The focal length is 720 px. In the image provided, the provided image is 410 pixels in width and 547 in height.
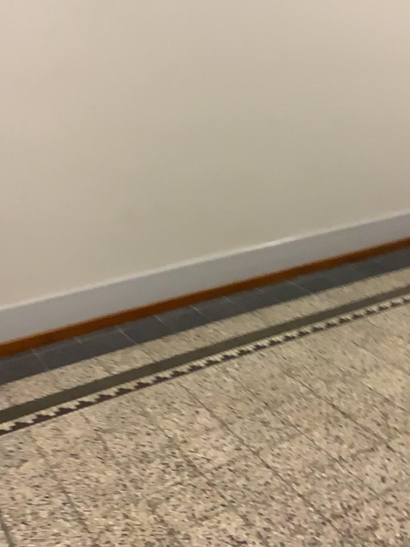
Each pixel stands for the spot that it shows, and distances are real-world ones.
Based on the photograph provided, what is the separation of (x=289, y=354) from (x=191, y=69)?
1446mm

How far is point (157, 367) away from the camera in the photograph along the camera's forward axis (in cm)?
312

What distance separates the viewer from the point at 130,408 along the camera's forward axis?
9.25ft

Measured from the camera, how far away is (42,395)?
9.69ft

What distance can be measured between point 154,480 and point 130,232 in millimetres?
1458

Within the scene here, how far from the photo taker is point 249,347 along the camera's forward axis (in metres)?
3.24

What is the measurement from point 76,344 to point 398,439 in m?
1.55

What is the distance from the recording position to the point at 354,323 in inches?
134

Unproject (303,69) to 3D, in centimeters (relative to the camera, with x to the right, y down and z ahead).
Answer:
(53, -109, 377)

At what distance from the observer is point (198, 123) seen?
3.56 meters

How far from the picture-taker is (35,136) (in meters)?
3.19

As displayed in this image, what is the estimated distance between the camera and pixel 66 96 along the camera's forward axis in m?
3.20

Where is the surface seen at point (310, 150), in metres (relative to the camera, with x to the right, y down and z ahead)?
(0.58, -0.68, 3.94)

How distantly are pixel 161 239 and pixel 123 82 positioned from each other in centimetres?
80

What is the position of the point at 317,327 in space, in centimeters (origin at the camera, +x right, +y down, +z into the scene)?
(53, 25, 338)

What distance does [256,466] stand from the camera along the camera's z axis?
7.96 feet

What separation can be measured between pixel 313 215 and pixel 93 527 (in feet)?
7.74
